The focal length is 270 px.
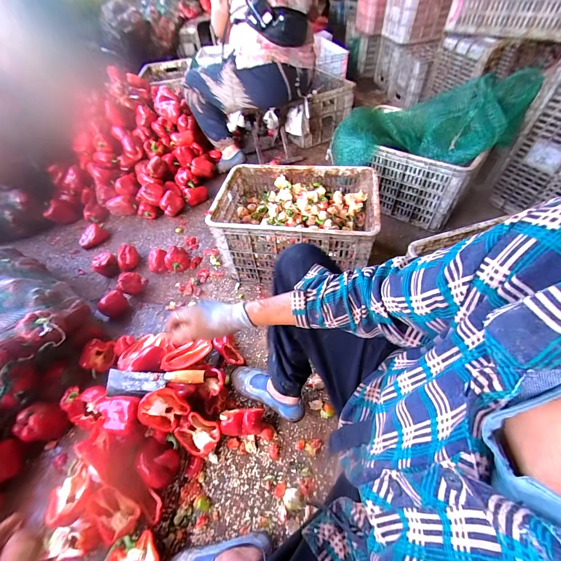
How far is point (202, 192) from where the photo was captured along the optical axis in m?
1.393

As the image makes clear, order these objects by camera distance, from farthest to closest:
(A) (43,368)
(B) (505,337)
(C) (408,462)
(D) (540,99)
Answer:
(D) (540,99) → (A) (43,368) → (C) (408,462) → (B) (505,337)

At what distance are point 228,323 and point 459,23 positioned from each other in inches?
56.79

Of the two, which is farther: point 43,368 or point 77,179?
point 77,179

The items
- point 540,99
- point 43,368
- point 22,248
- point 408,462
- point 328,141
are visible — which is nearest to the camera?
point 408,462

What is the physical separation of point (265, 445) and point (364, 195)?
87.3 centimetres

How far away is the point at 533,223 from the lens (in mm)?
214

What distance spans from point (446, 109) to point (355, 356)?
1038 millimetres

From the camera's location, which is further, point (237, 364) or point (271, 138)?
point (271, 138)

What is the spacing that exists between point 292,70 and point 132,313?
1268 mm

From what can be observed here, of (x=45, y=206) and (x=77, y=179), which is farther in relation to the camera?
(x=77, y=179)

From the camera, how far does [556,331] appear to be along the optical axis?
15.8cm

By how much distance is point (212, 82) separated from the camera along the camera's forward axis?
4.337ft

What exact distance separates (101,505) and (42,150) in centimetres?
161.0

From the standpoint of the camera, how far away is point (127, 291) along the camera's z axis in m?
1.018

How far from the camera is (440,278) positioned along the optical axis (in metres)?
0.280

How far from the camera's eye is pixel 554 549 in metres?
0.128

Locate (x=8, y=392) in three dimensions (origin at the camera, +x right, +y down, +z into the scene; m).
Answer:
(-0.687, 0.282, 0.679)

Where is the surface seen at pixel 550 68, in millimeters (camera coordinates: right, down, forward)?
(999, -784, 998)

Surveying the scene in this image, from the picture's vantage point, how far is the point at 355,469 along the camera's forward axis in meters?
0.376

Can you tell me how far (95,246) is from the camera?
4.133 ft

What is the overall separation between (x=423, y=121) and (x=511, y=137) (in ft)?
1.014

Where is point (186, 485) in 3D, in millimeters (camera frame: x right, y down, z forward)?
(-229, 499, 657)
